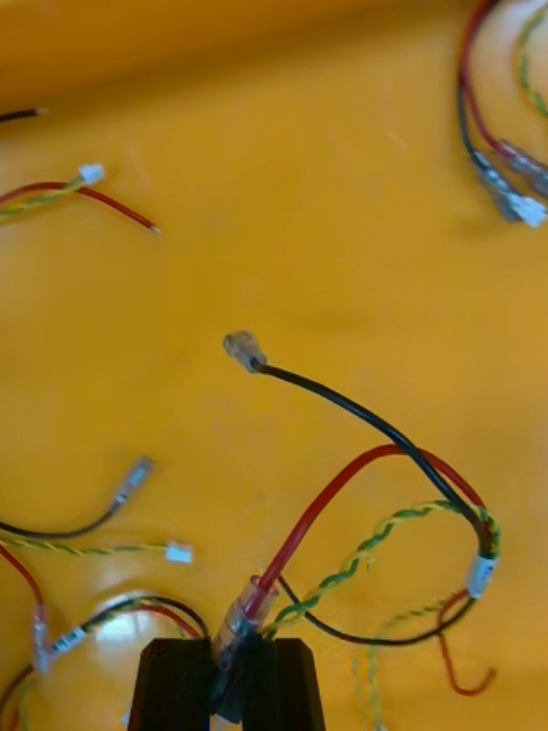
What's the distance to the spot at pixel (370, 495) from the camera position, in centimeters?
20.6 cm.
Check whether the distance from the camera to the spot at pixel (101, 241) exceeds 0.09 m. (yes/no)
Yes.
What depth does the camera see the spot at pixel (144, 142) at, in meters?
0.169 m.
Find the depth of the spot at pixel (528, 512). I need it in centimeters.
21.1 cm.
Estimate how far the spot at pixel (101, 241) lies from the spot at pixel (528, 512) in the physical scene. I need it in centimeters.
16.1 cm.
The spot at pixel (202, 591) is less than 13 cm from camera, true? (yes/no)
No.
